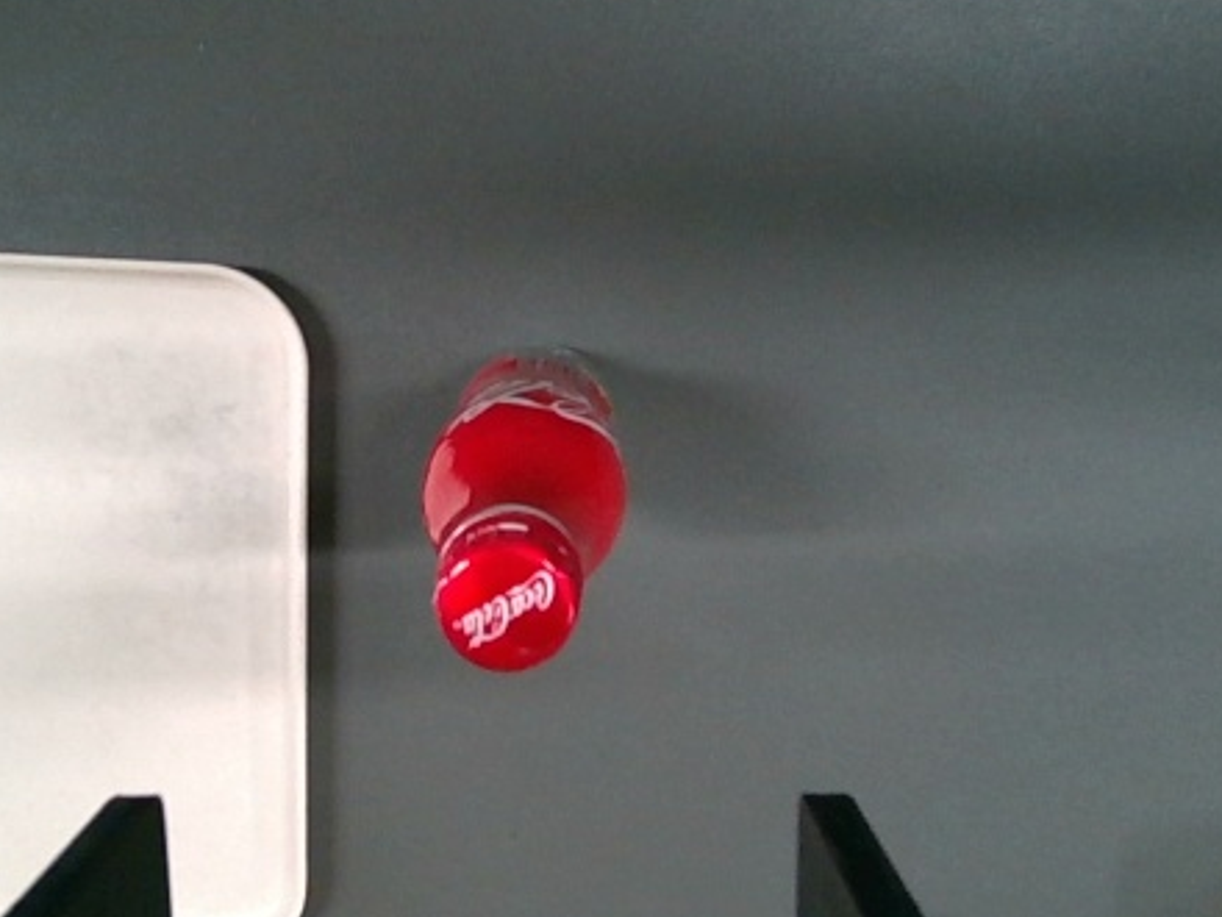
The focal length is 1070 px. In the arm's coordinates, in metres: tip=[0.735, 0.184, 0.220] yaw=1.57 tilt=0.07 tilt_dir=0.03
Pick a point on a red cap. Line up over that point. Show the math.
Red cap: pixel (509, 571)
Going straight down, the gripper lands at: (486, 687)
Error right in the picture ≈ 0.005 m
Error up in the picture ≈ 0.023 m
Picture right, in the arm's axes = (cos(yaw), sin(yaw)) = (cos(1.57), sin(1.57)) = (0.001, 1.000)
Picture up, in the arm's axes = (-sin(yaw), cos(yaw)) = (-1.000, 0.001)
Move = error right × picture right + error up × picture up = 0.005 × (0.001, 1.000) + 0.023 × (-1.000, 0.001) = (-0.023, 0.005) m
New position = tip + move = (0.735, 0.184) + (-0.023, 0.005) = (0.712, 0.189) m
Distance to move = √((-0.023)² + 0.005²) = 0.024 m
Lined up before moving (within 0.02 m)? 0.024 ≥ 0.02, so no
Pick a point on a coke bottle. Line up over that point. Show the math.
Coke bottle: pixel (520, 468)
Going straight down, the gripper lands at: (486, 687)
Error right in the picture ≈ 0.007 m
Error up in the picture ≈ 0.034 m
Picture right, in the arm's axes = (cos(yaw), sin(yaw)) = (cos(1.57), sin(1.57)) = (0.001, 1.000)
Picture up, in the arm's axes = (-sin(yaw), cos(yaw)) = (-1.000, 0.001)
Move = error right × picture right + error up × picture up = 0.007 × (0.001, 1.000) + 0.034 × (-1.000, 0.001) = (-0.034, 0.007) m
New position = tip + move = (0.735, 0.184) + (-0.034, 0.007) = (0.701, 0.191) m
Distance to move = √((-0.034)² + 0.007²) = 0.035 m
Lined up before moving (within 0.02 m)? 0.035 ≥ 0.02, so no
